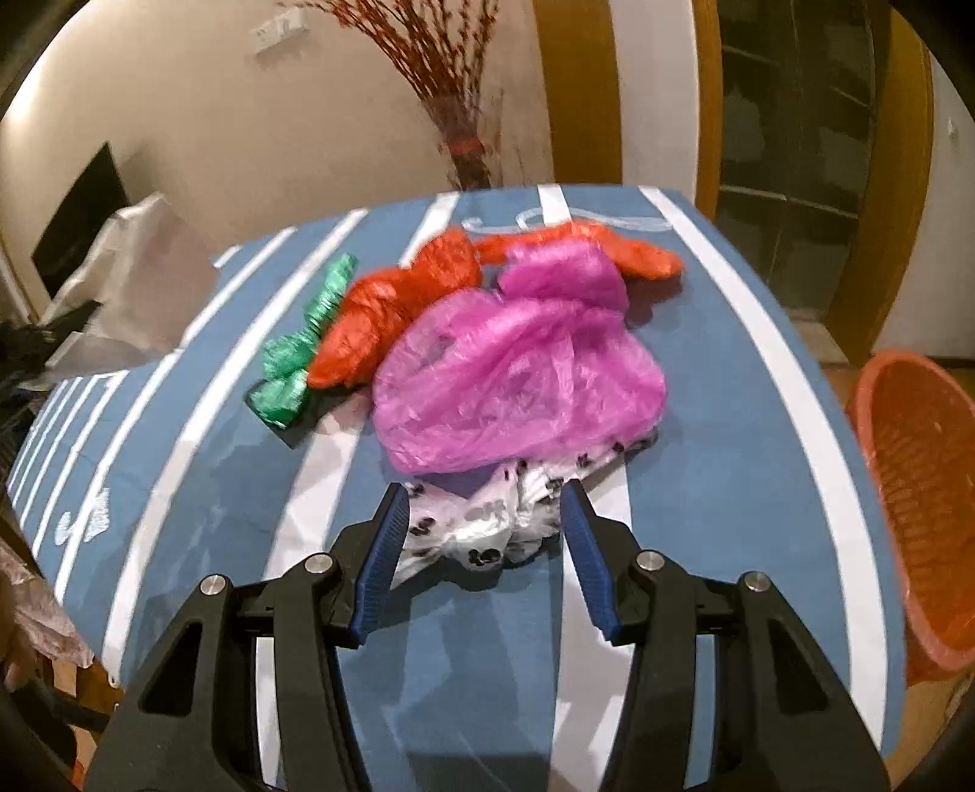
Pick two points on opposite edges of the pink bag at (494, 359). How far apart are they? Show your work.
True size ~ 12.3 cm
Edge pixels: (374, 379), (633, 336)
Apparent size = sqrt((633 - 374)**2 + (379 - 336)**2) = 263 px
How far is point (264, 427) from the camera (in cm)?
20.5
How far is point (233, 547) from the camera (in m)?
0.151
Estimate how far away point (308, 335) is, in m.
0.220
